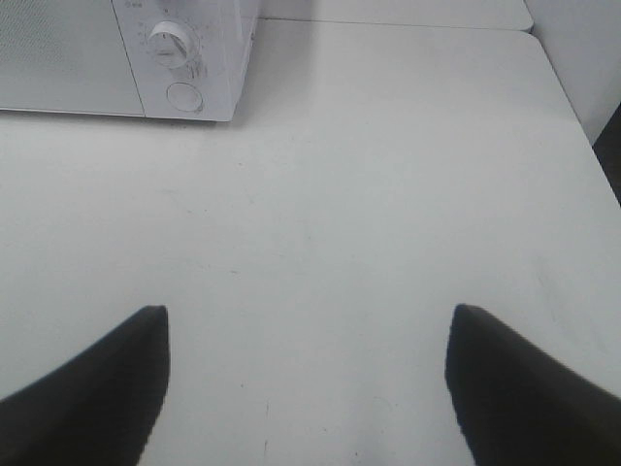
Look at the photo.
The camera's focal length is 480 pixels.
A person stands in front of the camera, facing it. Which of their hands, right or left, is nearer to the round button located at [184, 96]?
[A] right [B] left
[A] right

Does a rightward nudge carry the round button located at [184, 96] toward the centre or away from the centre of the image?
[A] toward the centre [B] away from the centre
[A] toward the centre

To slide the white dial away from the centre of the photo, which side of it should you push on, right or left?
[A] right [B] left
[A] right

